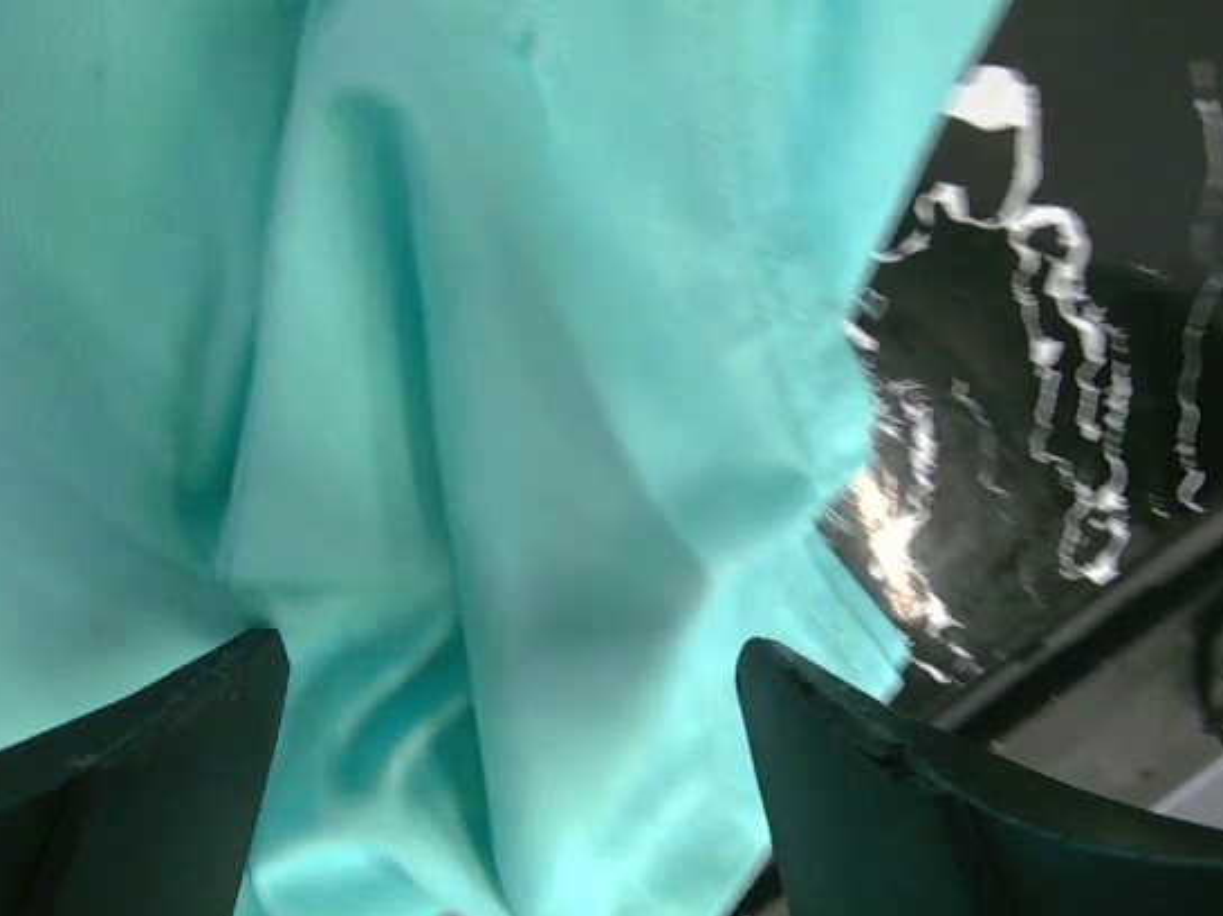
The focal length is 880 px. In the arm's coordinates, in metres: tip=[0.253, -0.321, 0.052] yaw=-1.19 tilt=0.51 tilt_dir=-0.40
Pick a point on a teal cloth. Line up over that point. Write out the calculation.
Teal cloth: at (393, 331)
Where the gripper would land: (512, 660)
Offset right in the image ≈ -0.014 m
Offset up in the image ≈ 0.054 m
Image right, in the arm's axes = (cos(yaw), sin(yaw)) = (cos(-1.19), sin(-1.19)) = (0.372, -0.928)
Image up, in the arm's axes = (-sin(yaw), cos(yaw)) = (0.928, 0.372)
Move = offset right × image right + offset up × image up = -0.014 × (0.372, -0.928) + 0.054 × (0.928, 0.372) = (0.045, 0.033) m
Target = tip + move = (0.253, -0.321) + (0.045, 0.033) = (0.298, -0.288) m
Distance to move = √(0.045² + 0.033²) = 0.056 m
Already lined up (within 0.02 m)? 0.056 ≥ 0.02, so no
